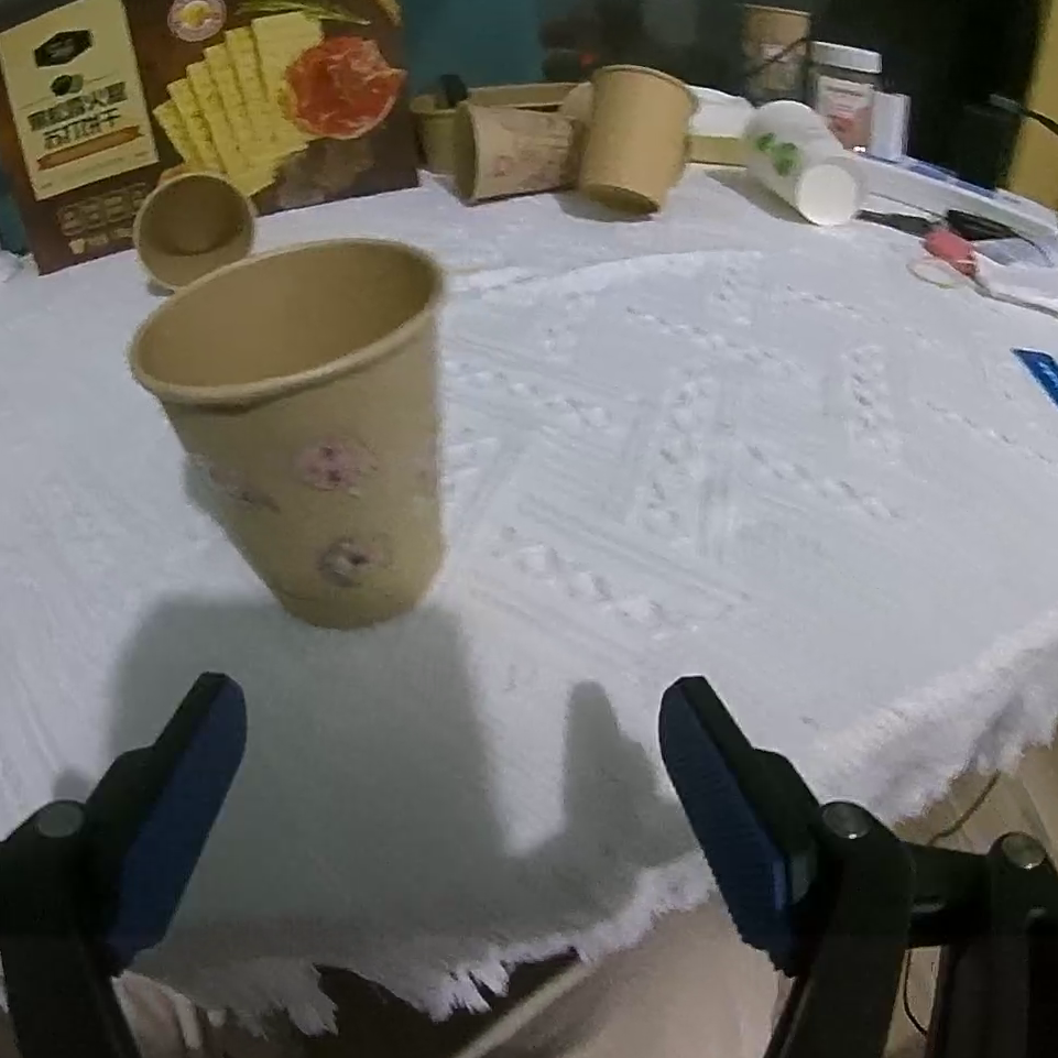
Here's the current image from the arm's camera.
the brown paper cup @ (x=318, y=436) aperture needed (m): 0.06
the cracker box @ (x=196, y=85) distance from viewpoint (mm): 406
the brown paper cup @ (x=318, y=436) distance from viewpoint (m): 0.13
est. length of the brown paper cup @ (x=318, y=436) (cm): 10
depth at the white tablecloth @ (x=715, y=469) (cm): 21
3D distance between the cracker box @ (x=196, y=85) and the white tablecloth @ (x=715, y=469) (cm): 45
